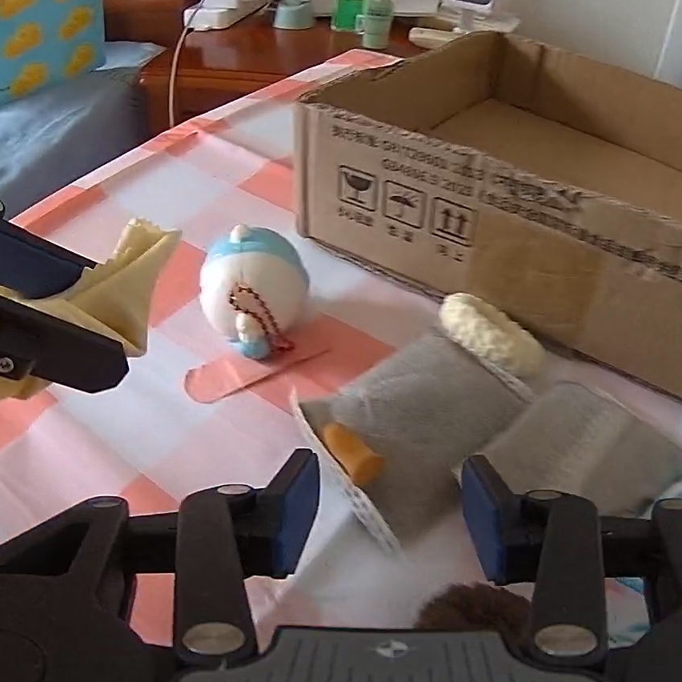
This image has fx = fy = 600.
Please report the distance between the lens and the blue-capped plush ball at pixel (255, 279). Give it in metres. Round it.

I'd say 0.22 metres.

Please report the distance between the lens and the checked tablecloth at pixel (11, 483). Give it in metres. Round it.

I'd say 0.18 metres.

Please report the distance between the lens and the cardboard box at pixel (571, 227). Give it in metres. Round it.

I'd say 0.22 metres.

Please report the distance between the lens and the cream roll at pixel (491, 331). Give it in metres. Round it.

I'd say 0.23 metres.

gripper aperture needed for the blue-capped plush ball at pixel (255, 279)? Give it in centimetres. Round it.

Just about 5 centimetres.

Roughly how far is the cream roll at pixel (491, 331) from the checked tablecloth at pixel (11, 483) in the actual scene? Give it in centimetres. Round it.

Roughly 19 centimetres in a straight line.

